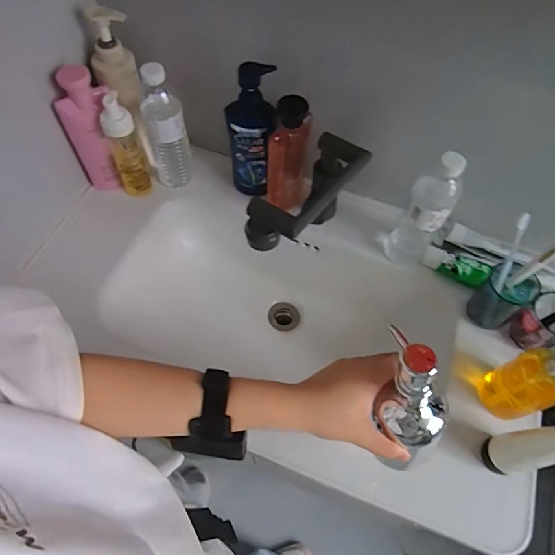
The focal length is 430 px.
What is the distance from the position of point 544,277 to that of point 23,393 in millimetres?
704

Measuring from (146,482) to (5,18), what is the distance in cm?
62.2

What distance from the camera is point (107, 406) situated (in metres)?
0.340

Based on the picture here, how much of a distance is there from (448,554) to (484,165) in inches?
43.89

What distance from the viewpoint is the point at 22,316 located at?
0.331 m

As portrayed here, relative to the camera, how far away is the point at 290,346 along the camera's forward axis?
80.5 centimetres

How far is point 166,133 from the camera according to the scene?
0.676 meters

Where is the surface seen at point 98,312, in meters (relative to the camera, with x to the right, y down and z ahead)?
(-0.308, 0.061, 0.735)

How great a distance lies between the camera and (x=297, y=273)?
78.5 cm

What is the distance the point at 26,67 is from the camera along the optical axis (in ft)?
2.148

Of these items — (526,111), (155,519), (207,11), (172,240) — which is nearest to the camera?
(155,519)

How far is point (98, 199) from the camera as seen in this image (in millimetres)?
755

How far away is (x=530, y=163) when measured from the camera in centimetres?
62.3

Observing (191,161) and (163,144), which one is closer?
(163,144)

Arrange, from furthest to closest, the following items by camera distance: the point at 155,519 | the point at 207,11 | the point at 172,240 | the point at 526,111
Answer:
1. the point at 172,240
2. the point at 207,11
3. the point at 526,111
4. the point at 155,519

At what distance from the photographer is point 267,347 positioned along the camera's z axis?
808mm

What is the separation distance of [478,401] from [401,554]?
2.784 ft

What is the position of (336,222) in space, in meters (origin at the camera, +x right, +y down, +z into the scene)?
(0.105, -0.098, 0.756)

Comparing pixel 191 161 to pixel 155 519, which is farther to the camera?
pixel 191 161

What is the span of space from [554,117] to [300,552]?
1.150m

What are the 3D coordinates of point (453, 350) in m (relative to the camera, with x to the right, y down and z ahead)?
(0.266, 0.110, 0.647)

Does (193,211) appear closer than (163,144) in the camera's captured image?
No

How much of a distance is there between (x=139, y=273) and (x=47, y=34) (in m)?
0.385
